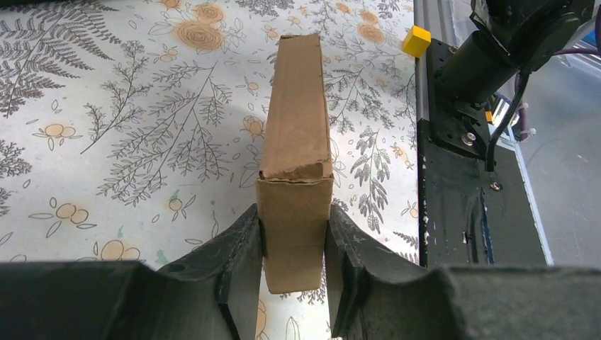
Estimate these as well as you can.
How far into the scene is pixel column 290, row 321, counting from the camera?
Around 7.0 in.

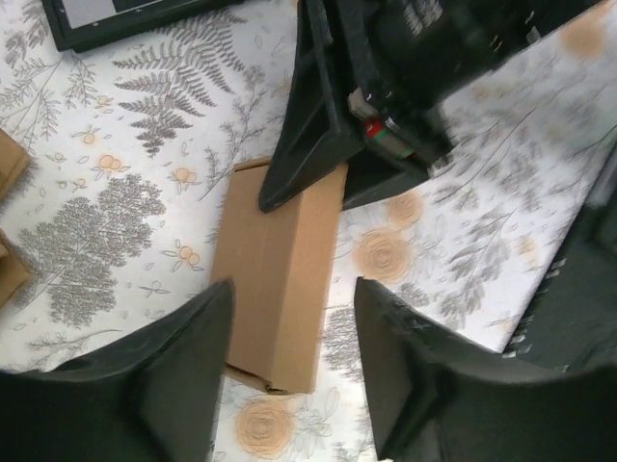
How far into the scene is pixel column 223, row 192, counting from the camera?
Around 12.4 in.

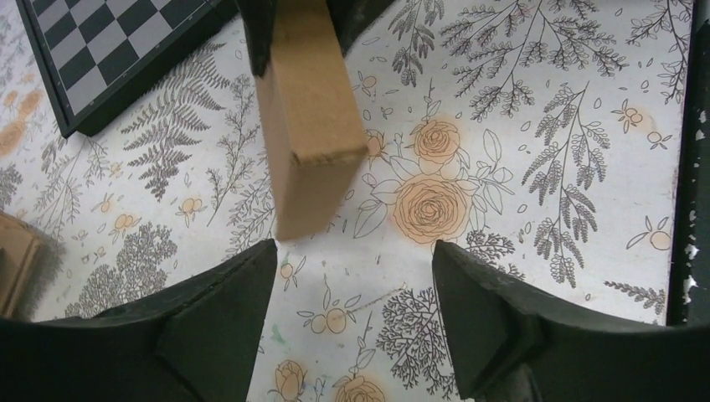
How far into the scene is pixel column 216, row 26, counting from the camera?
Around 11.9 in.

